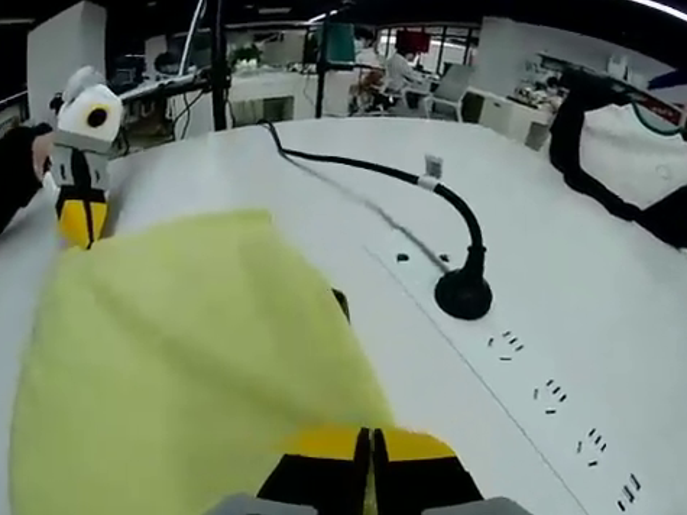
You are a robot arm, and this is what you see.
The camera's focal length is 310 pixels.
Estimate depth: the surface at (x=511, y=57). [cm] 407.0 centimeters.
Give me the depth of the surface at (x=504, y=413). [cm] 12.3 centimeters.
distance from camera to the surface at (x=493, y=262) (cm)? 22.4 centimeters.
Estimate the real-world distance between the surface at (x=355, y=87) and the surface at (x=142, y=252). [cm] 218.9 centimeters.
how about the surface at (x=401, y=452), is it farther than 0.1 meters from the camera No.
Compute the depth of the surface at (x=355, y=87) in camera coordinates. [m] 1.988 meters.
